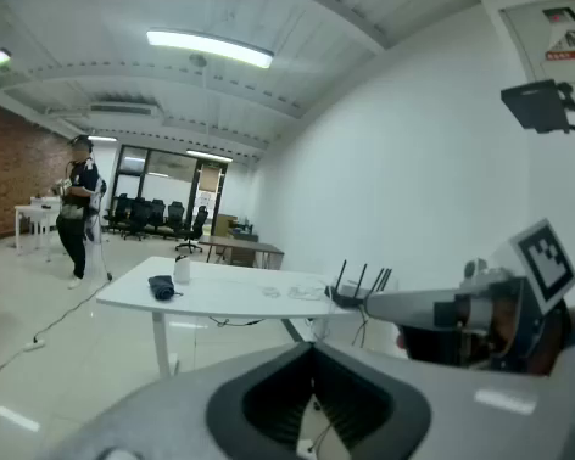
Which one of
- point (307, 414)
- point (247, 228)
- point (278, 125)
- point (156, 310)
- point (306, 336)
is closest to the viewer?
point (156, 310)

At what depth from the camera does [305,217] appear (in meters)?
1.90

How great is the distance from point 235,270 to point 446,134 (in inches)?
53.52

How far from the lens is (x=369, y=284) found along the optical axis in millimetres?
955

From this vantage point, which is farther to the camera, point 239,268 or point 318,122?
point 318,122

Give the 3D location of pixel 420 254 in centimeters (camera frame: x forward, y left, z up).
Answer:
(72.4, -61.8, -10.3)

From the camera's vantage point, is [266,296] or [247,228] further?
[247,228]

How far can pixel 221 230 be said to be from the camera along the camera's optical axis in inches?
172.76

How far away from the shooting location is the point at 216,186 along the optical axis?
424.1 cm

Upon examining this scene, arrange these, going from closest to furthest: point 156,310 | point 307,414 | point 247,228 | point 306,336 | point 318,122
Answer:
1. point 156,310
2. point 307,414
3. point 306,336
4. point 318,122
5. point 247,228

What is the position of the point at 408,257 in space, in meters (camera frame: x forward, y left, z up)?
(0.780, -0.590, -0.123)

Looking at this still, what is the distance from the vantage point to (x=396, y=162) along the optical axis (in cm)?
96.5

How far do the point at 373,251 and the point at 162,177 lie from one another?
16.090 ft

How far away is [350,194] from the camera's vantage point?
4.313 ft

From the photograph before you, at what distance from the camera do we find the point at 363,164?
4.055 ft

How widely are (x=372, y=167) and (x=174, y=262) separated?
1.37 meters

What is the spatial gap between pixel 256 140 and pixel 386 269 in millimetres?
4273

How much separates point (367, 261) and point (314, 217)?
791 millimetres

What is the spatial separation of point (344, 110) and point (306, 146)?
72.5cm

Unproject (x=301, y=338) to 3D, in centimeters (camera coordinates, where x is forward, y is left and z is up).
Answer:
(142.7, -11.0, -94.8)

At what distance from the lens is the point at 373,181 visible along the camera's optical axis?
1121mm

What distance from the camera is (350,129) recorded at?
147.0 centimetres
